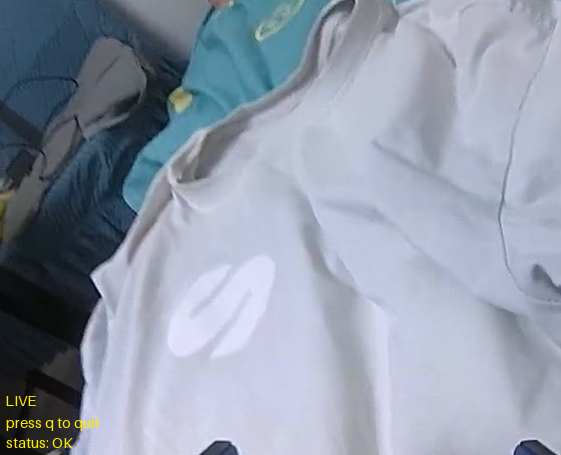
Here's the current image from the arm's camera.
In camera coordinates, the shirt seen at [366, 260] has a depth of 0.263 metres.
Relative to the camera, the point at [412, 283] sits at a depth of 0.243 metres.
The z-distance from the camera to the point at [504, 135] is 0.263 metres.
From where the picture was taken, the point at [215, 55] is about 0.713 metres away.
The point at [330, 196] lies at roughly 0.288 metres from the camera.
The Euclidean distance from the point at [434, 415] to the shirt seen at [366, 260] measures 0.079 metres.
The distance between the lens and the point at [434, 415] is 0.209 metres.
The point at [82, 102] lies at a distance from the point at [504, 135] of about 1.032 metres.
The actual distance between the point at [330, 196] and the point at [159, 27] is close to 1.129 metres.
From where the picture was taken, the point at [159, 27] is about 1.286 metres away.
